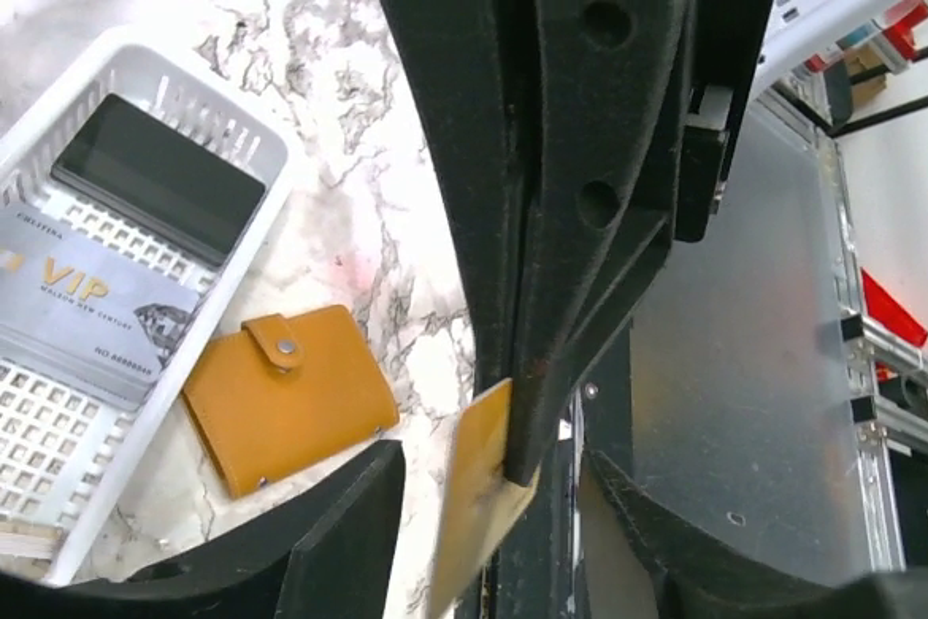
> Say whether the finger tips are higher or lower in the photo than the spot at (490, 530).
Higher
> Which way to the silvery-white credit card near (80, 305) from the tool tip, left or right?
Left
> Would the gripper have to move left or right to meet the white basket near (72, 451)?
Left
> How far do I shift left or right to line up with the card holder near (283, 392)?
Left 11.6 cm
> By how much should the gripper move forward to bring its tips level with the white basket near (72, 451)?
7.8 cm
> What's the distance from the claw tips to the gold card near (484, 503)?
0.9 cm
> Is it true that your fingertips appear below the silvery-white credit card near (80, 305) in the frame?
Yes
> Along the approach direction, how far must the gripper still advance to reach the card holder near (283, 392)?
13.0 cm
